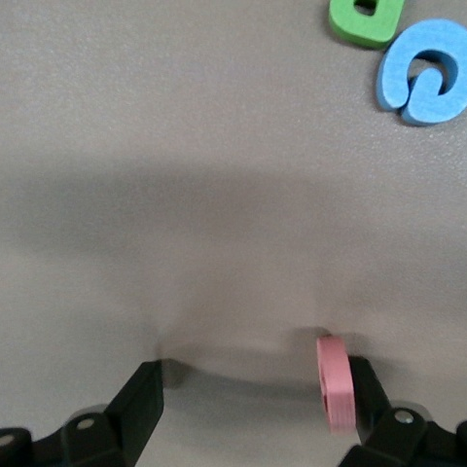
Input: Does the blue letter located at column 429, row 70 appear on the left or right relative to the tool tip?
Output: right
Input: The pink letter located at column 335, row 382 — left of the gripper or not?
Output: nope
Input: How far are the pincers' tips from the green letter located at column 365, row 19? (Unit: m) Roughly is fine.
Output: 0.14 meters
